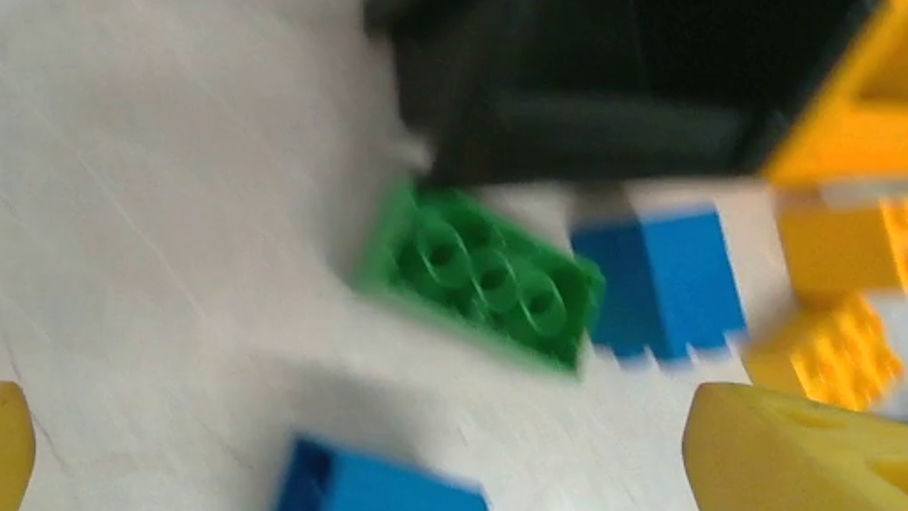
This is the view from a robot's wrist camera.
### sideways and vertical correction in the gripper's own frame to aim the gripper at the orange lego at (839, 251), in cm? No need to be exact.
17 to the right / 6 down

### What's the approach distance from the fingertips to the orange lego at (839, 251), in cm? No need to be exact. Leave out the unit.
14

